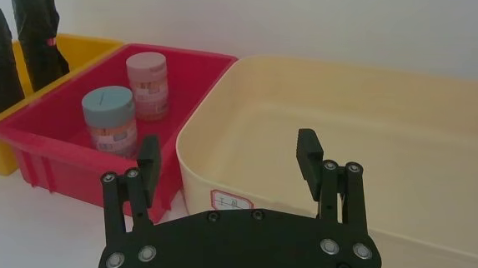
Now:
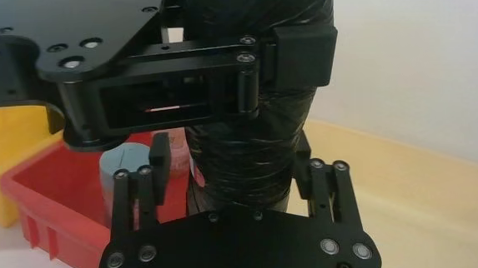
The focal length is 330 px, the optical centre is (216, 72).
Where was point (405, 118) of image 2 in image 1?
[358, 45]
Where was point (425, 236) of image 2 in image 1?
[379, 140]
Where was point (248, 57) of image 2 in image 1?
moved
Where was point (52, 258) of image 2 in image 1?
[52, 192]
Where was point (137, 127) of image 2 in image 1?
moved
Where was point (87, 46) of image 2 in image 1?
moved
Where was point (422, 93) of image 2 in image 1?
[370, 20]
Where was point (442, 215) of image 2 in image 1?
[394, 121]
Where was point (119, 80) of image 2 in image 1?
moved
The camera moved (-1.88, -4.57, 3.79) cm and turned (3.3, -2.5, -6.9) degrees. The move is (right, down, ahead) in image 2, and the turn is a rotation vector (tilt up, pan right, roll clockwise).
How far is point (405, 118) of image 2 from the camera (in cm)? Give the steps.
In image 1: (358, 45)
Lens distortion: small
Corrected for the turn = (358, 45) rotated by (-3.3, 2.5, 6.9) degrees = (376, 82)
Disparity in y = 82 - 118 = -36 px
Pixels from centre = 82 - 72 = 10 px
Depth = (focal length × move down - pixels from centre × move ahead) / disparity = (330 × (-4.57) - 10 × 3.79) / (-36) = (-1508.1 - 37.9) / (-36) = -1546 / (-36) = 42.9 cm
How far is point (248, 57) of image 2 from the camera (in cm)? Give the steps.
In image 1: it moved, so can't triangulate
Estimated depth ≈ 8.5 cm
